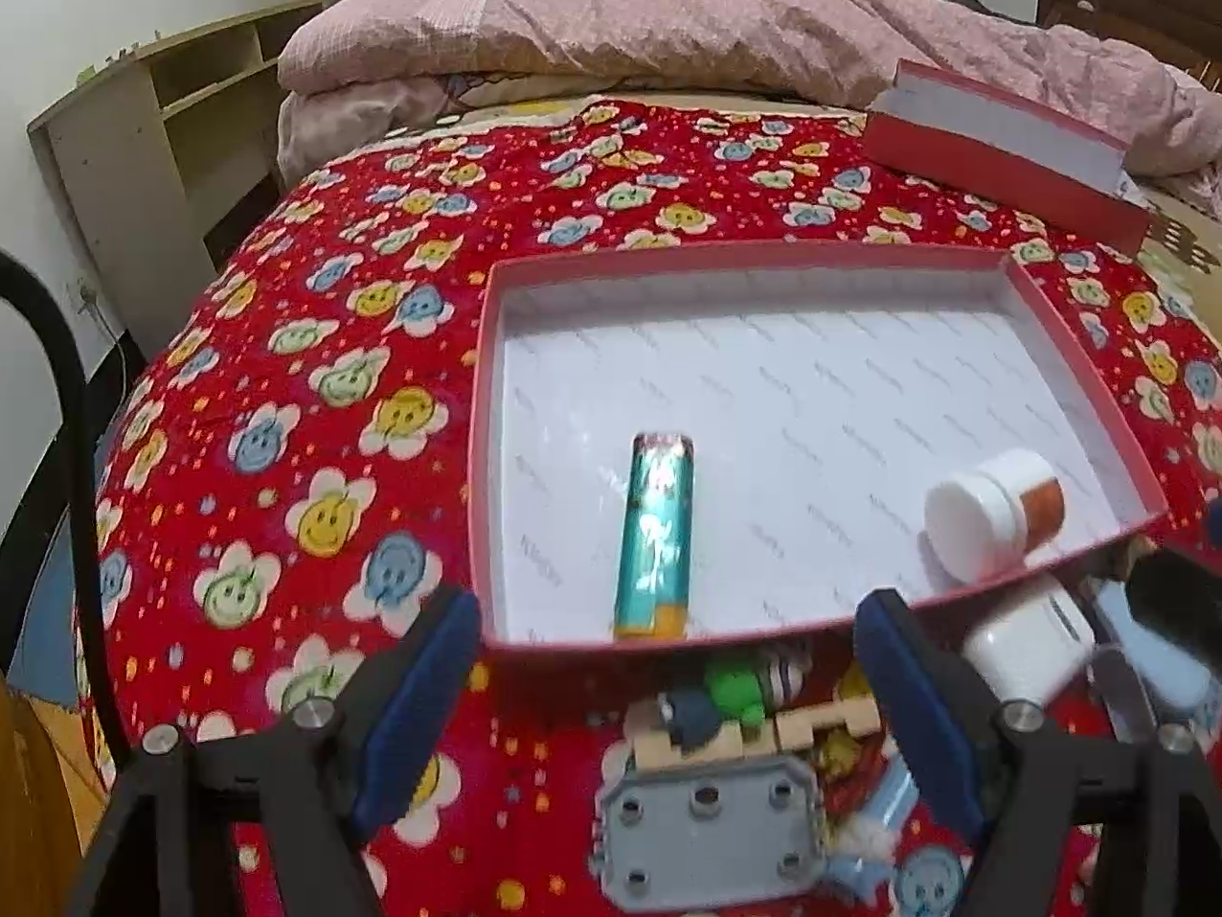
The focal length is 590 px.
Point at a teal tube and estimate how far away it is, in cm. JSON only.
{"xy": [654, 536], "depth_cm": 19.9}
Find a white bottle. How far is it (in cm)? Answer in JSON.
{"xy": [990, 513], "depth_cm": 17.5}
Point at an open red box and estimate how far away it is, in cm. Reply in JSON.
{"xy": [1086, 398], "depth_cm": 24.0}
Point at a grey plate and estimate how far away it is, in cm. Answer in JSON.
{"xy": [709, 837], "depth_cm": 14.6}
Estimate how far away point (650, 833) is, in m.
0.147
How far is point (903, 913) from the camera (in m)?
0.131
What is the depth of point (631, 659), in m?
0.185
